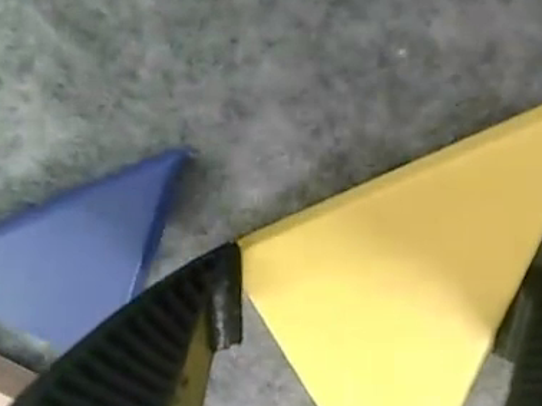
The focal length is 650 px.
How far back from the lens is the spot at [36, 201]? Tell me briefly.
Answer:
It's about 129 mm away.
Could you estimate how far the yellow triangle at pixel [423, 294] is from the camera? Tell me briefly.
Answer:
Around 115 mm.
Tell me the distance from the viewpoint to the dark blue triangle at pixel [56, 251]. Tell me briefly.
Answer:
About 126 mm.
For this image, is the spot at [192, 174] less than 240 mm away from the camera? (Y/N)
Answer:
Y
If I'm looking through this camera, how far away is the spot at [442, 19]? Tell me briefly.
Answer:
Looks like 99 mm.
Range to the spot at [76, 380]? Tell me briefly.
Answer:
Estimated at 91 mm.
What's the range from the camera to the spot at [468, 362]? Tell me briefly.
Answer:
Looks like 120 mm.
